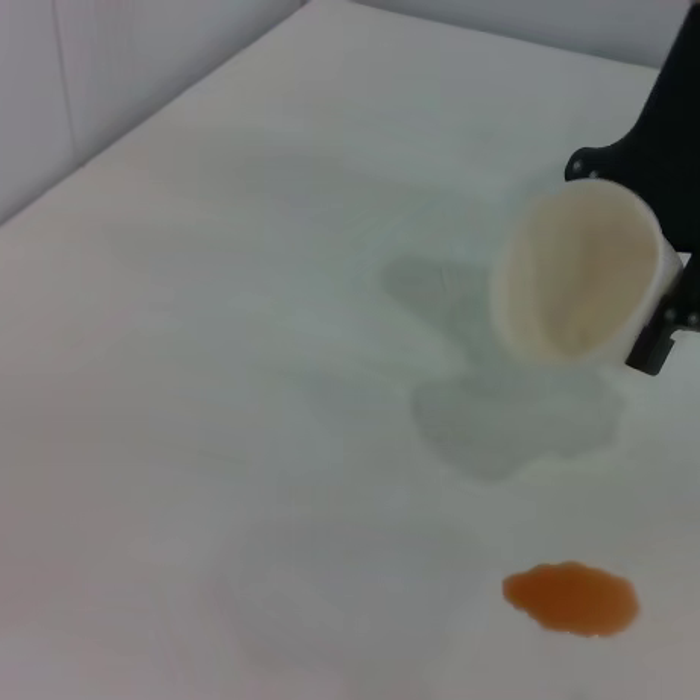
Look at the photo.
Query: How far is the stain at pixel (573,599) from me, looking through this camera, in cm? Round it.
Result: 37 cm
